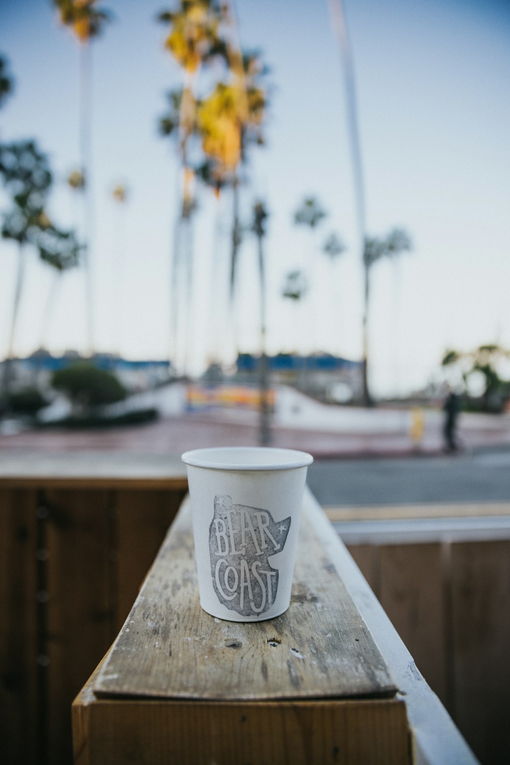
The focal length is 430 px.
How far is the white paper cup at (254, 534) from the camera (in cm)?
58.5
